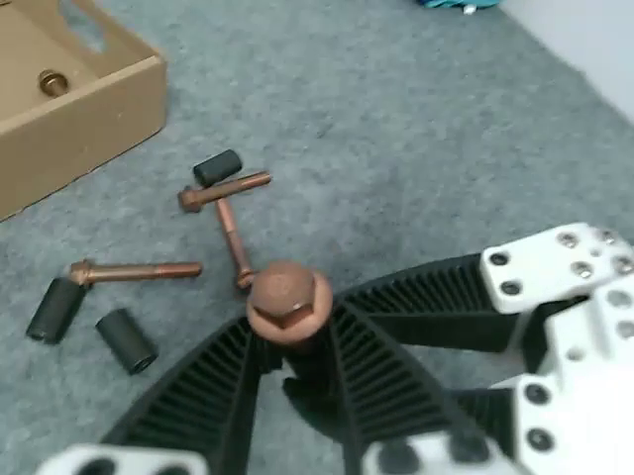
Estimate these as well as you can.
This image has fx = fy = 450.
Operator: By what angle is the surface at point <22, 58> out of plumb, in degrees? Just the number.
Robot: 89
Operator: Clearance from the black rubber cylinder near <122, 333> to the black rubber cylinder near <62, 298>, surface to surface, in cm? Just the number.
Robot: 1.3
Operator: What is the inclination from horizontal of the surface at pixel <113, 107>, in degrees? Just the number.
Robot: 89
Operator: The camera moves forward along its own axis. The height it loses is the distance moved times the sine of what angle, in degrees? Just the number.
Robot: 54
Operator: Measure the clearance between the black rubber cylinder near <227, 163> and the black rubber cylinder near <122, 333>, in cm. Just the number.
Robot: 11.0
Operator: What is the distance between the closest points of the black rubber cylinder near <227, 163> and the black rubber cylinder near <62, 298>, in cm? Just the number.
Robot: 10.9
